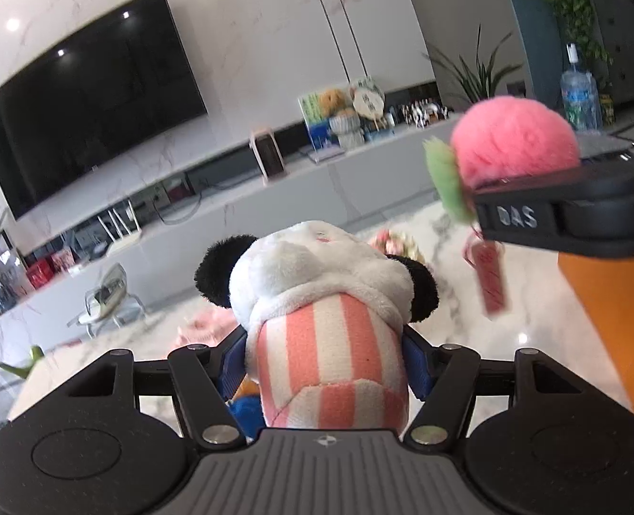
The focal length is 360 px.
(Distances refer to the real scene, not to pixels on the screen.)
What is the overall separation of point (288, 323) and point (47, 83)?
1.91m

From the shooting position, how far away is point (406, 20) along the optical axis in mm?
1551

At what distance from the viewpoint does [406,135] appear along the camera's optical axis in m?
1.54

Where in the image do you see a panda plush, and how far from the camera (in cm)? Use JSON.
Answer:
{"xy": [324, 310], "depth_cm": 11.8}

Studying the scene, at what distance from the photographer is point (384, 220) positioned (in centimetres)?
158.8

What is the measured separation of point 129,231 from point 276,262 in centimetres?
175.7

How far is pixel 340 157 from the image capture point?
153.3cm

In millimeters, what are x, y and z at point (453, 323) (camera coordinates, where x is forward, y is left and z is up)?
(334, -137, -67)

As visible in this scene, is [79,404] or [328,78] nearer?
[79,404]

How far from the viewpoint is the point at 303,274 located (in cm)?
12.7

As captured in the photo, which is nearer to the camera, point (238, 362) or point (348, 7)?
point (238, 362)

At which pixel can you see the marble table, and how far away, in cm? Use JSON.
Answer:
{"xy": [458, 262], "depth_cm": 41.8}

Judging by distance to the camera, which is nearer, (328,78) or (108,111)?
(108,111)

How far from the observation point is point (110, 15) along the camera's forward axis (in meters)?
1.16

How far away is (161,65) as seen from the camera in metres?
1.33

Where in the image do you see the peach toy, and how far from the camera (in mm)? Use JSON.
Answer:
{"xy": [515, 138], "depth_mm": 145}

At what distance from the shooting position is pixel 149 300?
1.58 metres

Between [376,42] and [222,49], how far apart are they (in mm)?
785

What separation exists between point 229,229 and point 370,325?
148.5 centimetres

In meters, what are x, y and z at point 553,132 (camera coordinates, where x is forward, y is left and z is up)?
(0.138, -0.116, 0.061)
